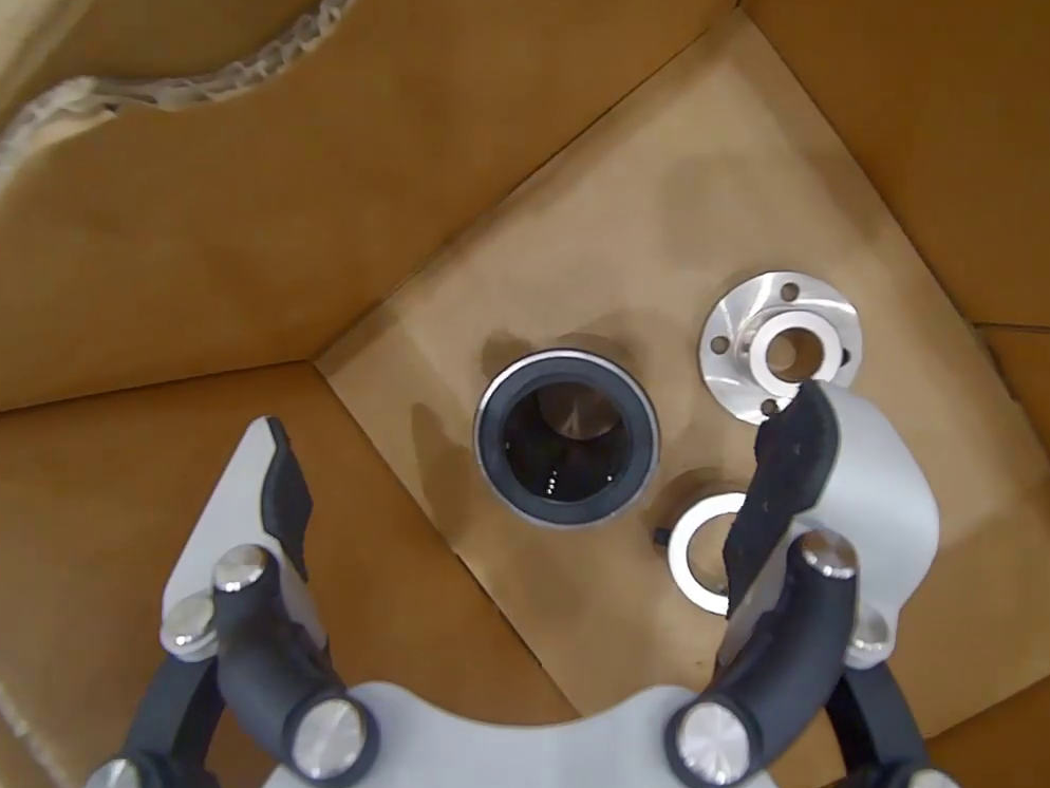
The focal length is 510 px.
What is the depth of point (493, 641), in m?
0.215
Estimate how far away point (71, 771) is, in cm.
9.4
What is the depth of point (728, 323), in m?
0.182
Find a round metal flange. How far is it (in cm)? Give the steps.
Position in the image: (800, 310)
Opposite edges: (701, 373), (854, 308)
Span in pixels = sqrt((854 - 701)^2 + (373 - 308)^2) = 166 px
Actual span ≈ 5.9 cm
Distance = focal length * actual span / span in pixels = 510 * 5.9 / 166 = 18.1 cm
